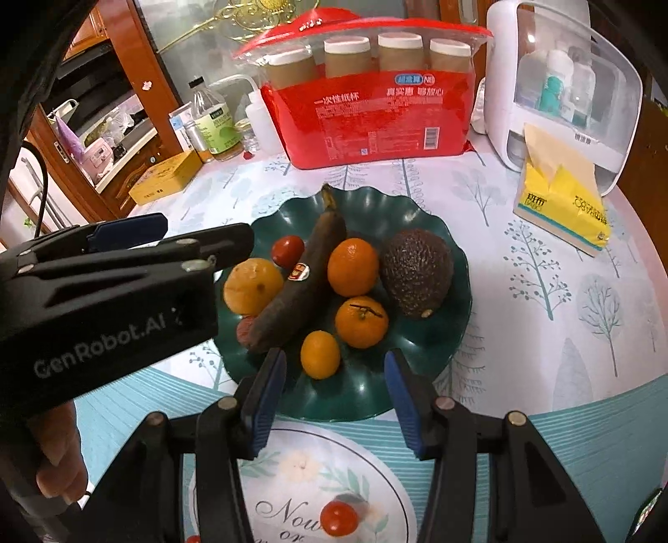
In the actual world, the spot at (423, 225) is how far from the spot at (425, 442), in m?
0.214 m
Where along the depth axis is the spot at (259, 308), counting from the camera, in m?
0.208 m
Could you estimate how much farther the spot at (346, 372) is from the camera than the spot at (425, 442), in m?
0.130 m
